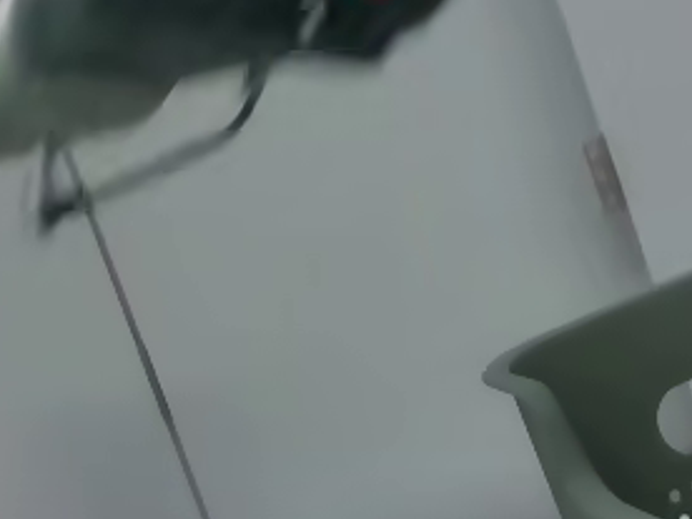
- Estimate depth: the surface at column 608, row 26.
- 34.3 in
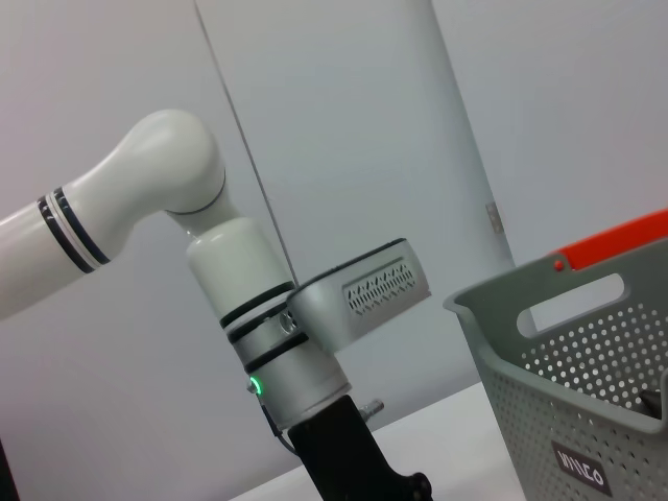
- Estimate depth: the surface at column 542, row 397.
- 15.6 in
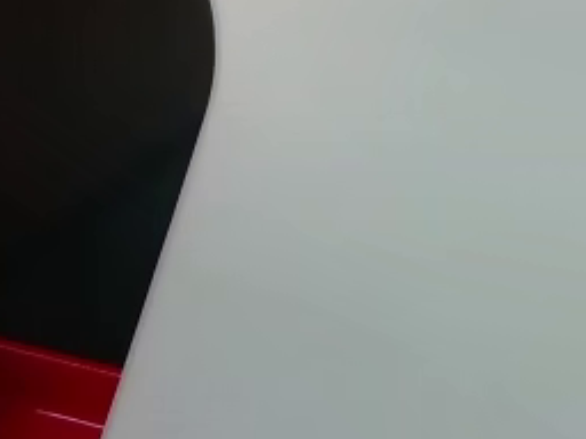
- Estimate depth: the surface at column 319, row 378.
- 8.9 in
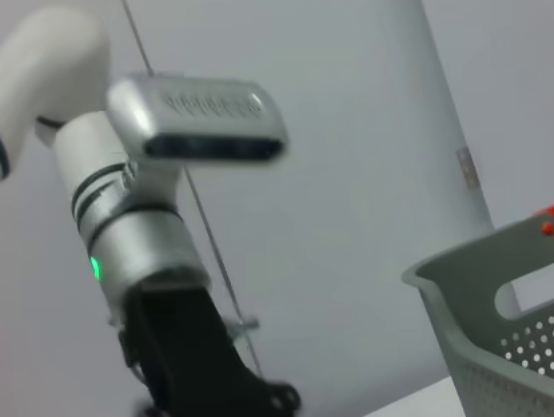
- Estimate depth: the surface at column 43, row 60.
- 23.0 in
